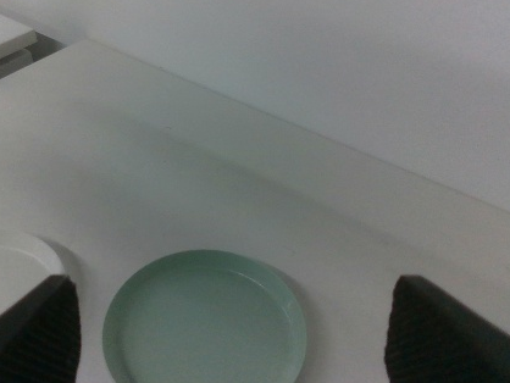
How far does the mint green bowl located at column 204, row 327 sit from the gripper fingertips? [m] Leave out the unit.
0.424
